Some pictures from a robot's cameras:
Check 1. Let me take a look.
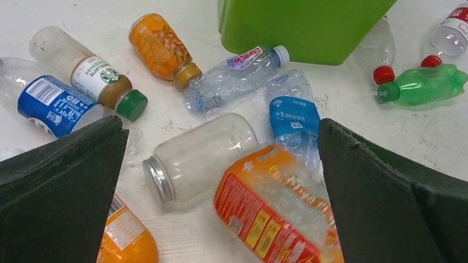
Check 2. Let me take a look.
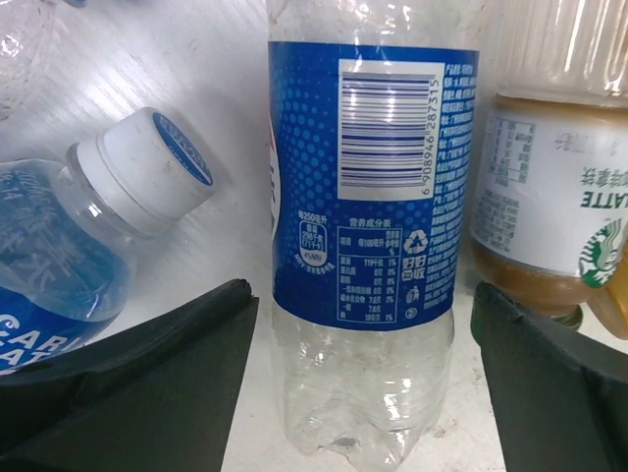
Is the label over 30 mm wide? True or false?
True.
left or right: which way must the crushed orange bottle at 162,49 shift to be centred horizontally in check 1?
Right.
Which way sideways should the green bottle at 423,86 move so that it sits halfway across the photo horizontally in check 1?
Left.
